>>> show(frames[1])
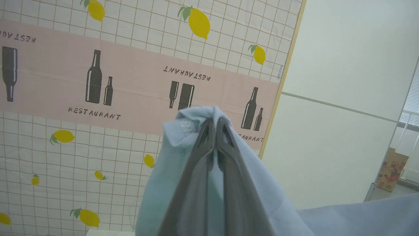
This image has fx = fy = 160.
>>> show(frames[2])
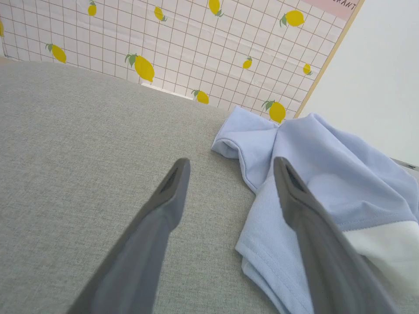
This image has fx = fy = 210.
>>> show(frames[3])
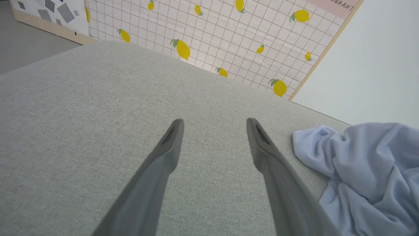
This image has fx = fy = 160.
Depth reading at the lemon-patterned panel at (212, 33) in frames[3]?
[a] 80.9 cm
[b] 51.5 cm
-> a
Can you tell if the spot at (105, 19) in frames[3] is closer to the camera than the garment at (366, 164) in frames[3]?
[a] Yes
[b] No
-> b
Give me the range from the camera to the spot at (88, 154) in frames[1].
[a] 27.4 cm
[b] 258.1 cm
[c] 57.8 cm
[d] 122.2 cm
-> c
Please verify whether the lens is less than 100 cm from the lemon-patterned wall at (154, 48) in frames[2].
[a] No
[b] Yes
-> b
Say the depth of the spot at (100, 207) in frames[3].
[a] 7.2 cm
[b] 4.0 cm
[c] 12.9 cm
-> c
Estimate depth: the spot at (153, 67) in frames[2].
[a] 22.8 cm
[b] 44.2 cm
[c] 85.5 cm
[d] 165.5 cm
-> c
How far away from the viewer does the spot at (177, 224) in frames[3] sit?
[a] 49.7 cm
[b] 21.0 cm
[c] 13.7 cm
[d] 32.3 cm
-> c
